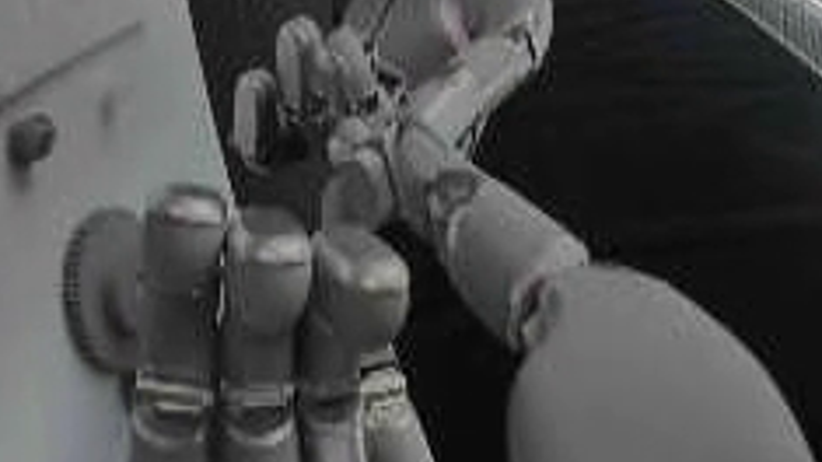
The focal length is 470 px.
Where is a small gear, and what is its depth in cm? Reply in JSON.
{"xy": [103, 257], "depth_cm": 16.6}
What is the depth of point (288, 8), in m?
0.458
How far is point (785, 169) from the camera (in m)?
1.340
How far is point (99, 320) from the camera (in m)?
0.163
